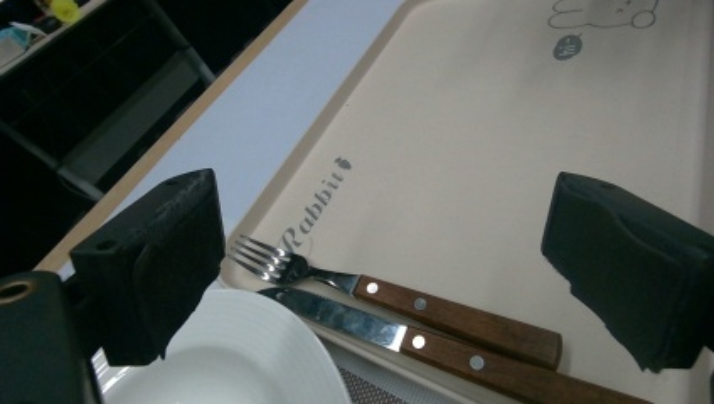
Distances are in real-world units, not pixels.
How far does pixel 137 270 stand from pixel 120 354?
0.058 feet

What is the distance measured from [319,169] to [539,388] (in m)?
0.212

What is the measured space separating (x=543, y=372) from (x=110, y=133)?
6.028ft

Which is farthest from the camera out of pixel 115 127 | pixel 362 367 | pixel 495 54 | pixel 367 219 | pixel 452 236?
pixel 115 127

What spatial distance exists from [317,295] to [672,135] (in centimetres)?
21.8

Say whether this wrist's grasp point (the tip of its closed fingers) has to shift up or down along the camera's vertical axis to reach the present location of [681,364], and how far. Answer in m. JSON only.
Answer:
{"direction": "down", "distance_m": 0.028}

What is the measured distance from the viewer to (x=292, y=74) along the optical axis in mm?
439

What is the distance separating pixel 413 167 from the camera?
259 mm

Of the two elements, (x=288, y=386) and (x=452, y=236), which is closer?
(x=288, y=386)

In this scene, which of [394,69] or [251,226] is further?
[394,69]

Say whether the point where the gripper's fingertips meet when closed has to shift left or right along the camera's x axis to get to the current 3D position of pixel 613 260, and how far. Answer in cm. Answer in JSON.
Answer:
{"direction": "right", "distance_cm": 4.3}

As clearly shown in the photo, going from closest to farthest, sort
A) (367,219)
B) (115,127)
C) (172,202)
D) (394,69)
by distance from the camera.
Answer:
1. (172,202)
2. (367,219)
3. (394,69)
4. (115,127)

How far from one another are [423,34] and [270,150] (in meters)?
0.196

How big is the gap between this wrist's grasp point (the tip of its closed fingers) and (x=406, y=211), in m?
0.126

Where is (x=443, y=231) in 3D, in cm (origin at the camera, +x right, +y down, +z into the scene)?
(5.1, 1.7, 21.6)

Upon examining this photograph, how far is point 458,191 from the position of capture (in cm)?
23.0

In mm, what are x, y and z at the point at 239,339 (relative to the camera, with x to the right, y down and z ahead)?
(-61, 72, 190)

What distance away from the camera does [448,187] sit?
0.772 ft

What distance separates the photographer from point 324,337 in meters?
0.193

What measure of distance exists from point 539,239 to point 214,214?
0.542 feet

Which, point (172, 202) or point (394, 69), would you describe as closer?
point (172, 202)

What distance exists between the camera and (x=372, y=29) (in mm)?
433

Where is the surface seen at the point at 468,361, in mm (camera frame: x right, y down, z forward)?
(48, 69, 157)

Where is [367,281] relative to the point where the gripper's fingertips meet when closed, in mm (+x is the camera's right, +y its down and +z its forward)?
(-4, 41, 83)

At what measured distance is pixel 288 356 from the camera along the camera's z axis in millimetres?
171

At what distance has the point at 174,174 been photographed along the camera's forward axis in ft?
1.293

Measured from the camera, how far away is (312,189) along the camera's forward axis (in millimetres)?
285
